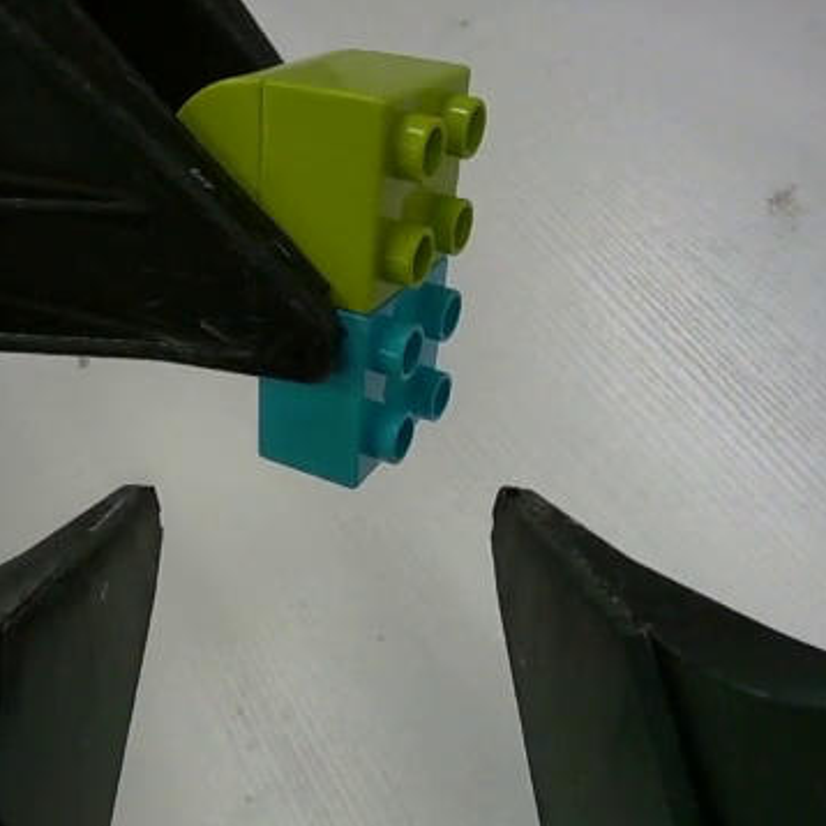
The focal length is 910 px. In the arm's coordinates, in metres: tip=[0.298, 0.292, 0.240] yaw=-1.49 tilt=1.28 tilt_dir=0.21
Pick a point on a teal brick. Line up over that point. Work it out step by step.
Teal brick: at (351, 391)
Going straight down, the gripper lands at: (571, 654)
Gap right in the image: about 0.010 m (as if seen from straight overhead; perspective puts the point's pixel left of the landing spot)
Gap up in the image: about 0.014 m
Image right, in the arm's axes = (cos(yaw), sin(yaw)) = (cos(-1.49), sin(-1.49)) = (0.081, -0.997)
Image up, in the arm's axes = (-sin(yaw), cos(yaw)) = (0.997, 0.081)
Move = gap right * image right + gap up * image up = 0.010 * (0.081, -0.997) + 0.014 * (0.997, 0.081) = (0.015, -0.009) m
Goal = tip + move = (0.298, 0.292) + (0.015, -0.009) = (0.313, 0.283) m
Distance to move = sqrt(0.015^2 + (-0.009)^2) = 0.017 m
Lined up already (within 0.02 m)? 0.017 < 0.02, so yes
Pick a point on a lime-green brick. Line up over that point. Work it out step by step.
Lime-green brick: at (342, 174)
Going straight down, the gripper lands at: (571, 654)
Gap right in the image: about 0.018 m (as if seen from straight overhead; perspective puts the point's pixel left of the landing spot)
Gap up in the image: about 0.038 m
Image right, in the arm's axes = (cos(yaw), sin(yaw)) = (cos(-1.49), sin(-1.49)) = (0.081, -0.997)
Image up, in the arm's axes = (-sin(yaw), cos(yaw)) = (0.997, 0.081)
Move = gap right * image right + gap up * image up = 0.018 * (0.081, -0.997) + 0.038 * (0.997, 0.081) = (0.039, -0.015) m
Goal = tip + move = (0.298, 0.292) + (0.039, -0.015) = (0.337, 0.277) m
Distance to move = sqrt(0.039^2 + (-0.015)^2) = 0.042 m
Lined up already (within 0.02 m)? 0.042 >= 0.02, so no
